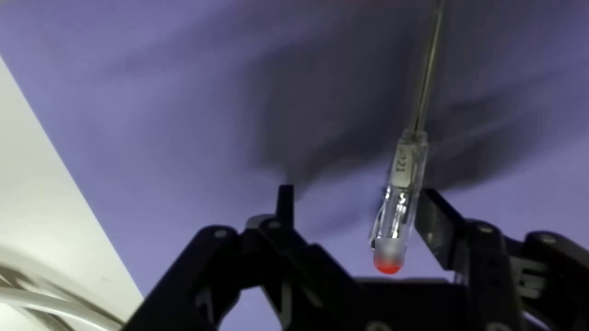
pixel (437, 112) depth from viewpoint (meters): 0.160
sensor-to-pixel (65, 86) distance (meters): 0.160
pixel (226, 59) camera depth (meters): 0.153
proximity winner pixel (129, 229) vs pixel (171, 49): pixel (171, 49)
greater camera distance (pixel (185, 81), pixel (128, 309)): pixel (128, 309)
